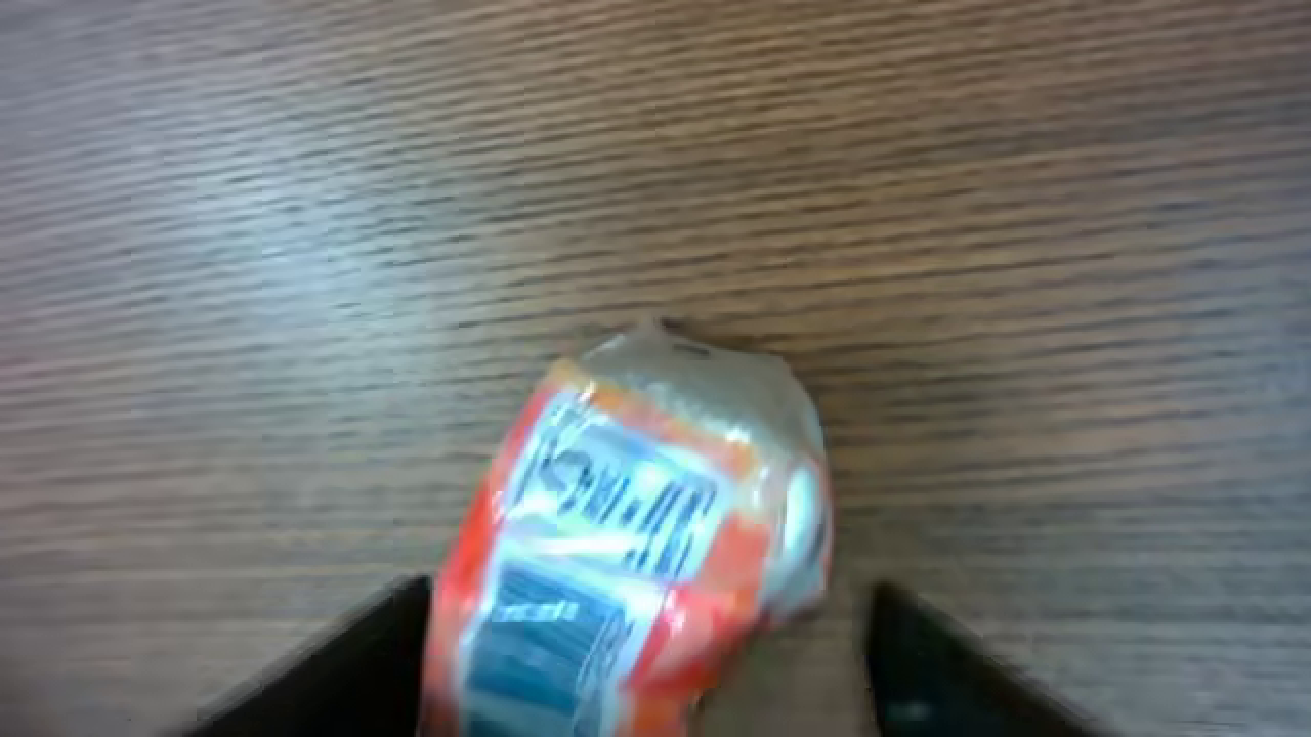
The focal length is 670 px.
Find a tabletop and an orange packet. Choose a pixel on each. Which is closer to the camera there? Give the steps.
Tabletop: pixel (1025, 187), depth: about 9.7 cm
Orange packet: pixel (644, 525), depth: about 5.8 cm
Compare the depths: 5.8 < 9.7
Closer to the camera: orange packet
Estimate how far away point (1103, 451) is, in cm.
10.0
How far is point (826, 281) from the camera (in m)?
0.10
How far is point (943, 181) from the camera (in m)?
0.10
